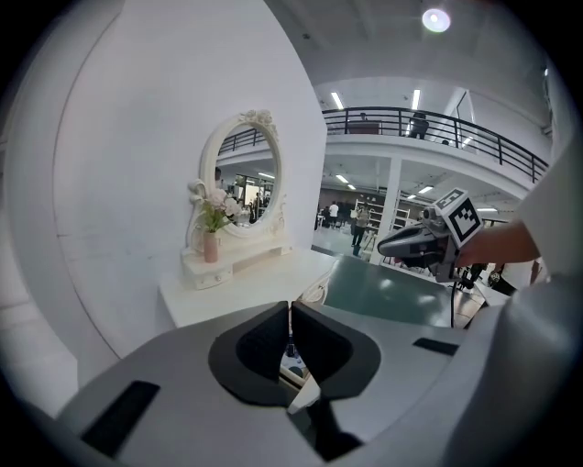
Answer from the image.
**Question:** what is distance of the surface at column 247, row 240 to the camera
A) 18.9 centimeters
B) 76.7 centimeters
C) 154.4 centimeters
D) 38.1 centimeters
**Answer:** B) 76.7 centimeters

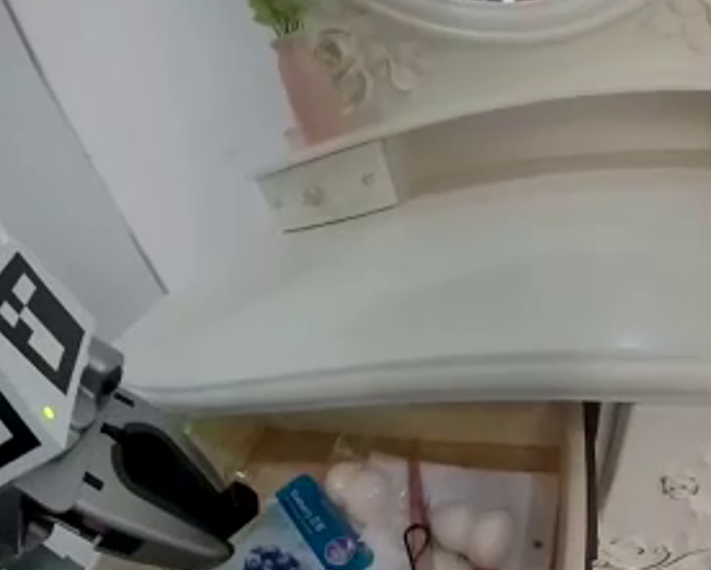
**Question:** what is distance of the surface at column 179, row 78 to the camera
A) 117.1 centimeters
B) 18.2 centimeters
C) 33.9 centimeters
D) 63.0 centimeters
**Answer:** D) 63.0 centimeters

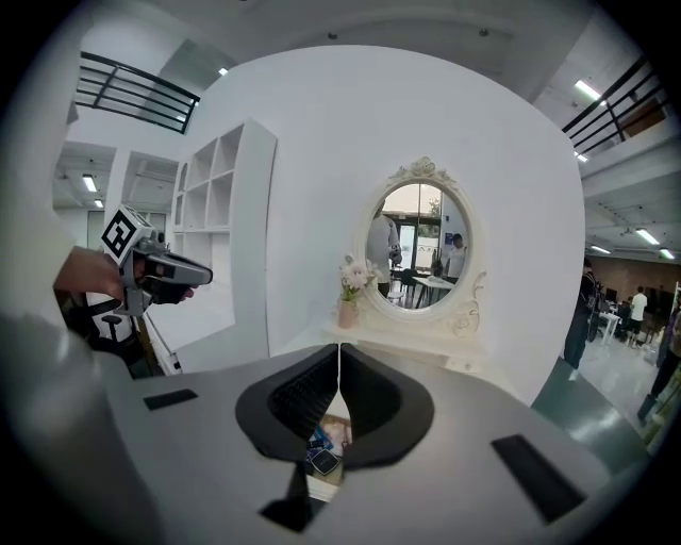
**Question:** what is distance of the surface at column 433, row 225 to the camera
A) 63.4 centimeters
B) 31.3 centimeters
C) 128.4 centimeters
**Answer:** A) 63.4 centimeters

